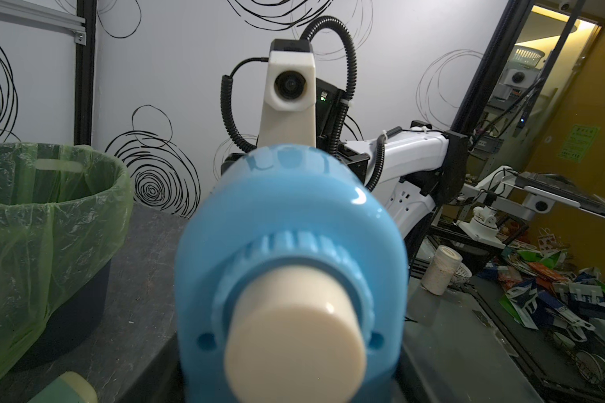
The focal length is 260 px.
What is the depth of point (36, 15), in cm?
55.1
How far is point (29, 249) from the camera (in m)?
0.274
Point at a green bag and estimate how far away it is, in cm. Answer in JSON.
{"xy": [22, 210], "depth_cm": 26.9}
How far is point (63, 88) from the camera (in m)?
0.681
